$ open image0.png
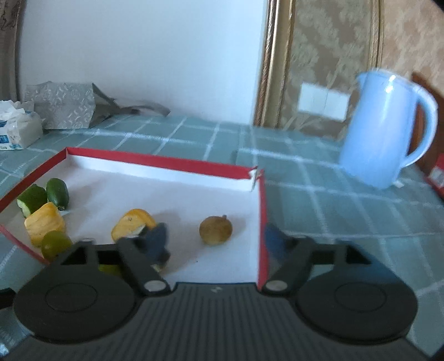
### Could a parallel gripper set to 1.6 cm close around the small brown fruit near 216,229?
no

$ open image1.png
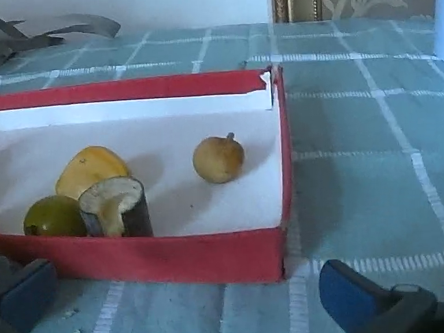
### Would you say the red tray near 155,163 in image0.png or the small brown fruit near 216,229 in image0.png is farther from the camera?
the red tray

